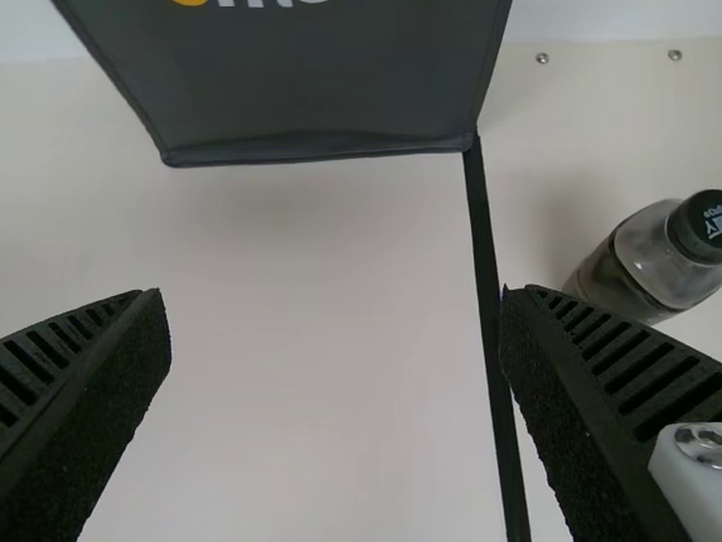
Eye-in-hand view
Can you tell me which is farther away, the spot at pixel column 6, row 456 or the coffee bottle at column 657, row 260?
the coffee bottle at column 657, row 260
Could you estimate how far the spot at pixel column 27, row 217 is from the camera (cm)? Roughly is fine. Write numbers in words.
forty-six centimetres
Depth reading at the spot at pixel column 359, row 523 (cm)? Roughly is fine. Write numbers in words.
thirty-six centimetres
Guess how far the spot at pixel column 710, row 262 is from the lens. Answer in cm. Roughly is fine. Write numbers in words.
twenty-seven centimetres
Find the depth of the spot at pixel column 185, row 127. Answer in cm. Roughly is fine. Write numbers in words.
forty-three centimetres
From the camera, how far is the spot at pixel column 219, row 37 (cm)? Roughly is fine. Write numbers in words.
thirty-two centimetres
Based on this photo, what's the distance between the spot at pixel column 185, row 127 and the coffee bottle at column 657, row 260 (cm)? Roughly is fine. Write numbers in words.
thirty-seven centimetres
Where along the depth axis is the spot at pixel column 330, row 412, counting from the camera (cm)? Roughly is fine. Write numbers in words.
thirty-nine centimetres
